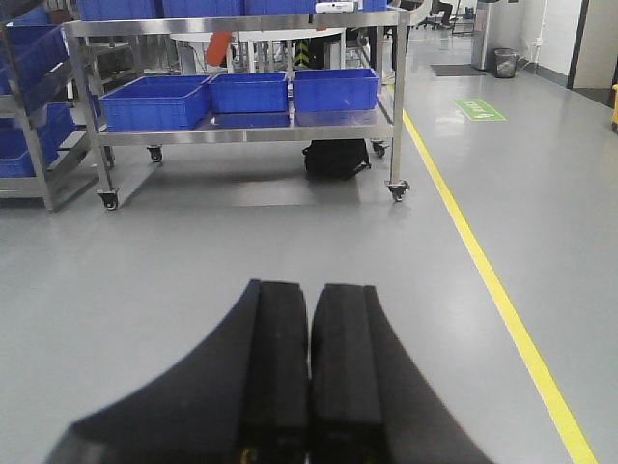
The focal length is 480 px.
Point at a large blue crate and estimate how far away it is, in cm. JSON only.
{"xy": [324, 89], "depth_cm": 241.9}
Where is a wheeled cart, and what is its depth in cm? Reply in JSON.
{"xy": [380, 123], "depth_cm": 219.4}
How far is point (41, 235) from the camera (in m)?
2.07
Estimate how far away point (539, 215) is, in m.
2.17
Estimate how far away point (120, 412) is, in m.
0.07
